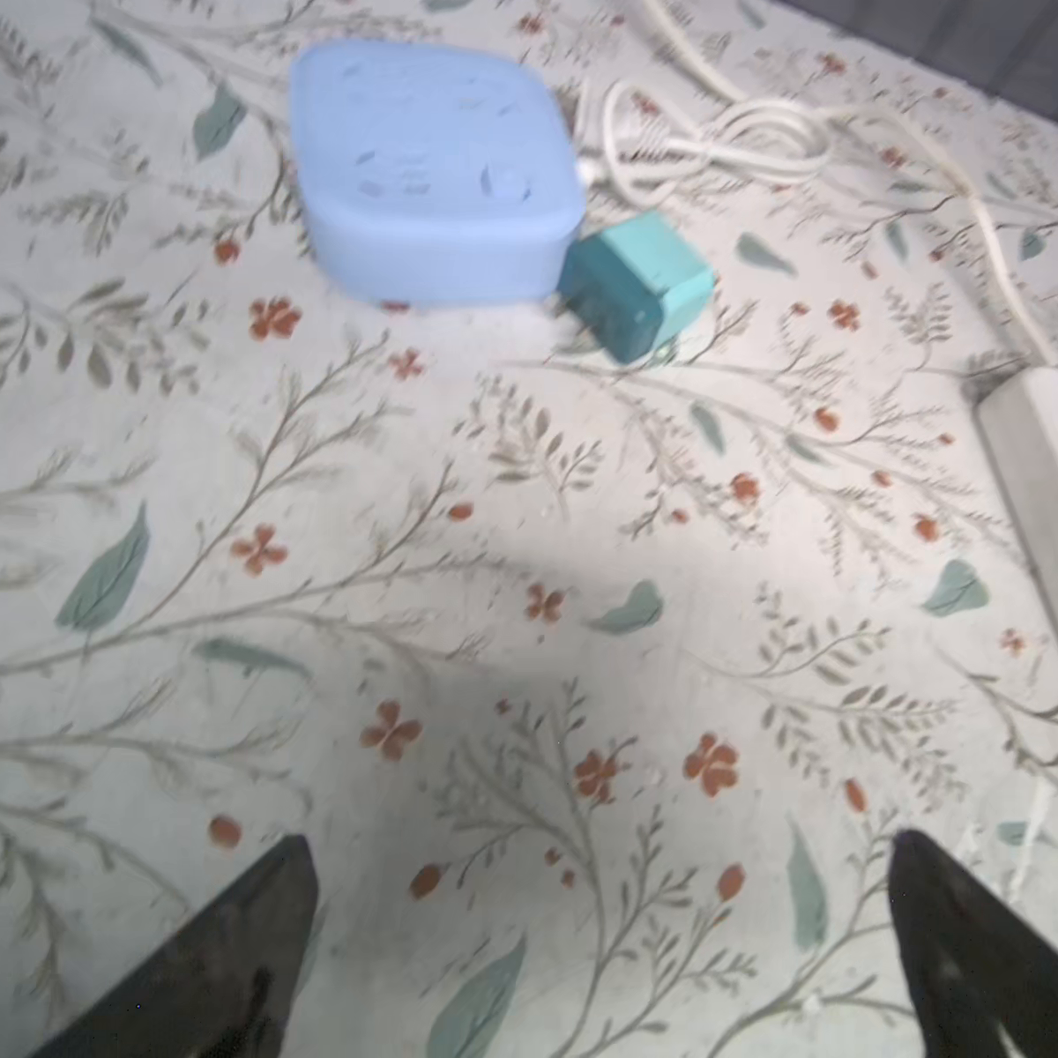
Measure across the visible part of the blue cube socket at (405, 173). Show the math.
Actual span ~ 9.6 cm
Edges: (296, 173), (579, 173)
Apparent span = 579 - 296 = 283 px
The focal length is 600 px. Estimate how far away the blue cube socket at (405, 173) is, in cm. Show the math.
Depth = focal length * actual span / apparent span = 600 * 9.6 / 283 = 20.4 cm
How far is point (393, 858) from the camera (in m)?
0.151
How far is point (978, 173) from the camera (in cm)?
35.4
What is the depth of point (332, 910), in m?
0.143
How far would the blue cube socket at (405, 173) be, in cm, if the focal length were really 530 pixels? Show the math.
Depth = focal length * actual span / apparent span = 530 * 9.6 / 283 = 18.0 cm
